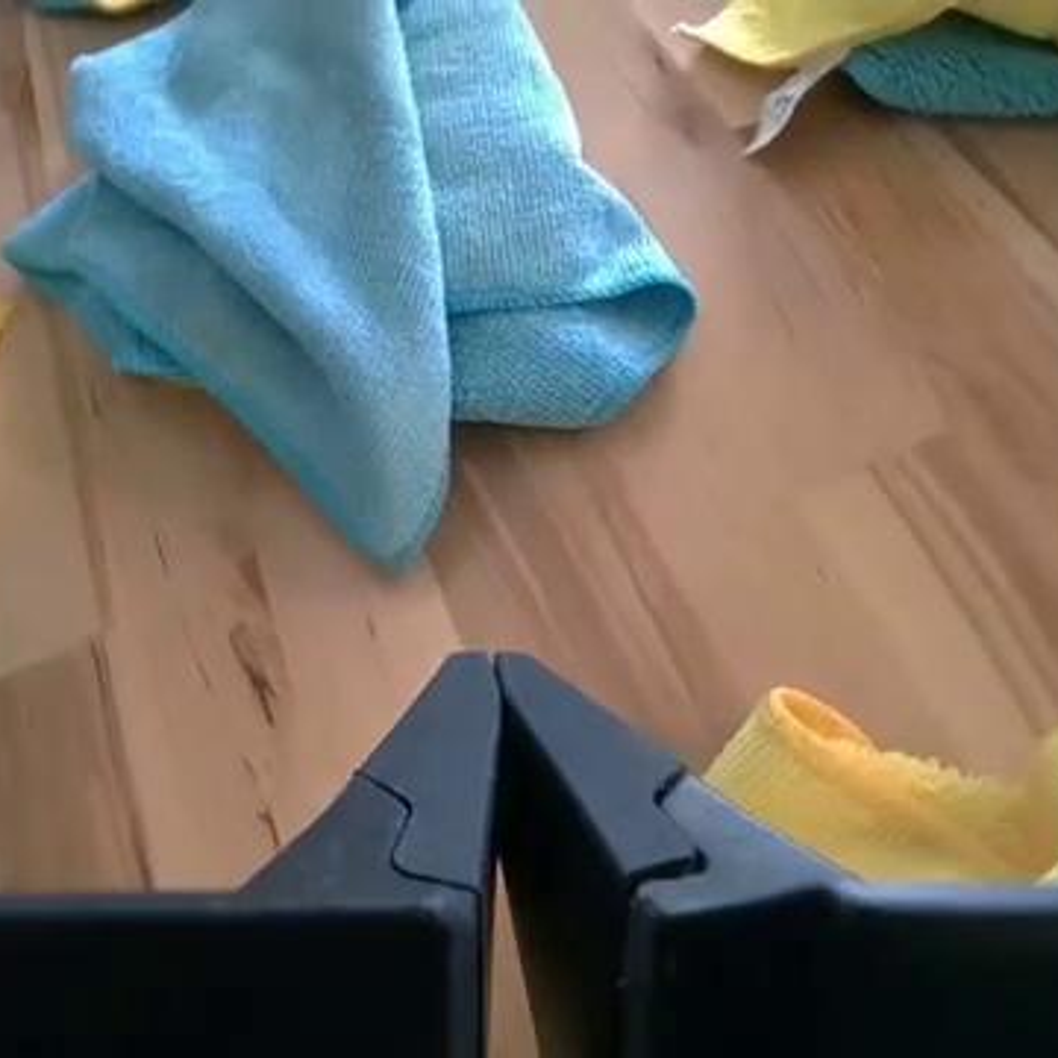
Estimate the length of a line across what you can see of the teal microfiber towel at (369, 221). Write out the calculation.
True span ≈ 13.7 cm
Endpoints: (155, 375), (560, 86)
Apparent span = √((560 − 155)² + (375 − 86)²) = 498 px
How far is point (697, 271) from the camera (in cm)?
26.5
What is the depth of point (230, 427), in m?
0.287
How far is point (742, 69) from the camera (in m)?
0.295
